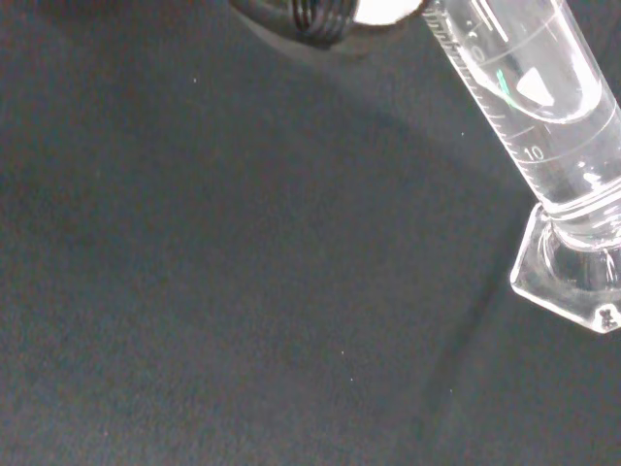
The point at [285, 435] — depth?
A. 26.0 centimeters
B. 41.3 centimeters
A.

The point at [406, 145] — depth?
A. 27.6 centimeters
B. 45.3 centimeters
A.

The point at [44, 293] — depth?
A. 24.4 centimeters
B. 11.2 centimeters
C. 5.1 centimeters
A.

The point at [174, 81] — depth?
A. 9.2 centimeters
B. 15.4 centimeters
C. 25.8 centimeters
C.

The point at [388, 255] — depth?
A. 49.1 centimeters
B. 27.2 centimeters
B.

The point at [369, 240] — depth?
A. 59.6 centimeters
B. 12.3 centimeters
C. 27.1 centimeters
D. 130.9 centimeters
C.

